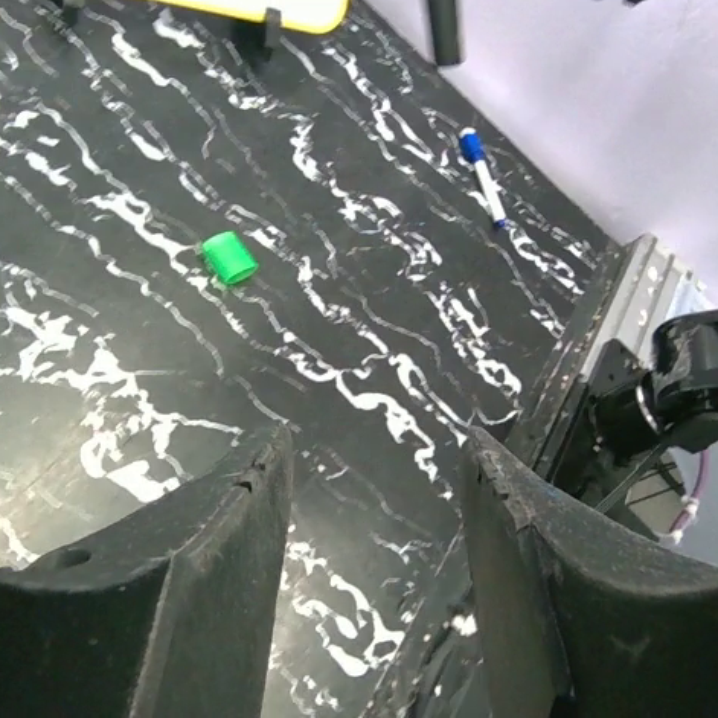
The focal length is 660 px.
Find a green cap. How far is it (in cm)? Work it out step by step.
Location: (226, 253)
Opposite edges: (214, 236), (243, 279)
Size in pixels = √((243 − 214)² + (279 − 236)²) = 52 px
Physical size ≈ 3.5 cm
Depth = focal length × physical size ÷ size in pixels = 660 × 3.5 ÷ 52 = 44.4 cm
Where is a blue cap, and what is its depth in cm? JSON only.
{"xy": [473, 150], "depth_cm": 64.5}
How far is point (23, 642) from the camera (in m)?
0.046
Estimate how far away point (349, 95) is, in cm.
59.9
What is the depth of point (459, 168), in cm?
63.4
